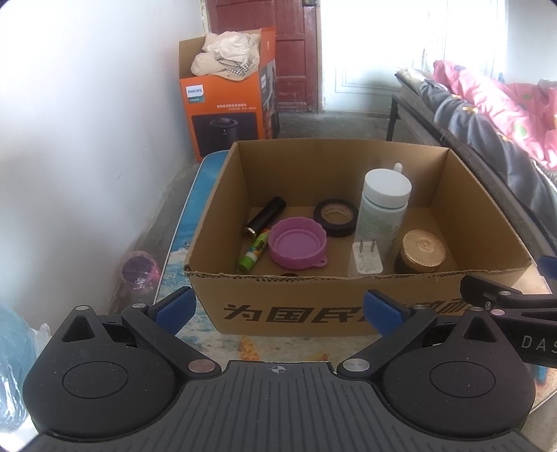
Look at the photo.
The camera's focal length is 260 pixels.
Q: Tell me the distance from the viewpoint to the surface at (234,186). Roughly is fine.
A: 0.31 meters.
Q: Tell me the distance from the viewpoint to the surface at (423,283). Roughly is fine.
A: 0.17 meters.
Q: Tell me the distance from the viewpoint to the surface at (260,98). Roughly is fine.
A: 1.12 meters.
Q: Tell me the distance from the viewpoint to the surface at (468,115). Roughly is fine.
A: 0.57 meters.
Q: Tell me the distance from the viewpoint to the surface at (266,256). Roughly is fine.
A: 0.32 meters.
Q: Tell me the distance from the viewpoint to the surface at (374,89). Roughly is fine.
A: 1.72 meters.
